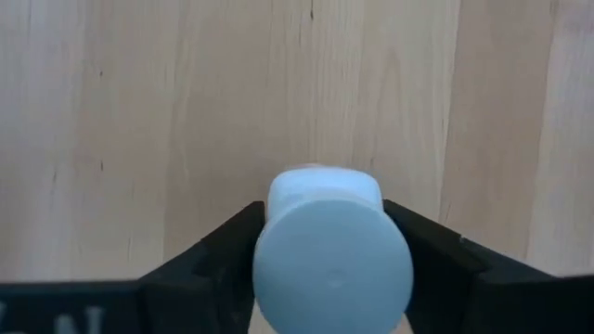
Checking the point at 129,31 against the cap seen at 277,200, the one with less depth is the cap seen at 277,200.
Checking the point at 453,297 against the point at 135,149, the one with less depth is the point at 453,297.
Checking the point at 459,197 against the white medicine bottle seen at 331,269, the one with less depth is the white medicine bottle seen at 331,269.
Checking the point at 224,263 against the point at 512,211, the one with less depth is the point at 224,263.
